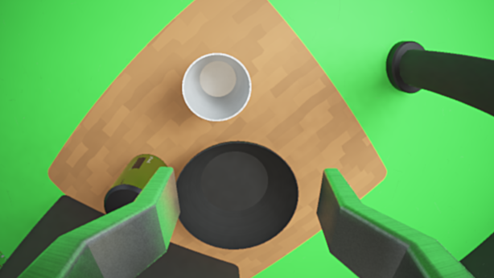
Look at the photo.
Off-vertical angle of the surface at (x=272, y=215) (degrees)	32
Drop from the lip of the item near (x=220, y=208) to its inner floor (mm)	59
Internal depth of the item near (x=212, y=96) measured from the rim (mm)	99
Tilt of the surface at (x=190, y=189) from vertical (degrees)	37
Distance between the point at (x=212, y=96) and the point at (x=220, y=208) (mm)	187
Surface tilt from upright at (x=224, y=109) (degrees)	4
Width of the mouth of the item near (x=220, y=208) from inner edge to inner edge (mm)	176
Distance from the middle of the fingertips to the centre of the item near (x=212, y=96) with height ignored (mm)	26
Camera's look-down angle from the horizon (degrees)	71
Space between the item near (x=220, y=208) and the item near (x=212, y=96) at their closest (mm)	42
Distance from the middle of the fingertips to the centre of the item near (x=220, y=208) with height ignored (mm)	143
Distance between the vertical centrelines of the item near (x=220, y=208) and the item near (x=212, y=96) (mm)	166
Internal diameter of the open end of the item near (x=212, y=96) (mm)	69
